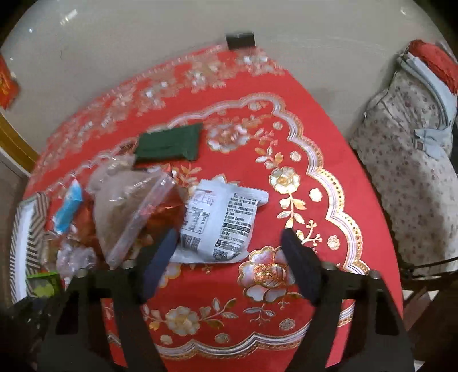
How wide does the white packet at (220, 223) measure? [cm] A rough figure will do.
5 centimeters or so.

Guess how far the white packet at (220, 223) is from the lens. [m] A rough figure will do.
Around 0.12 meters.

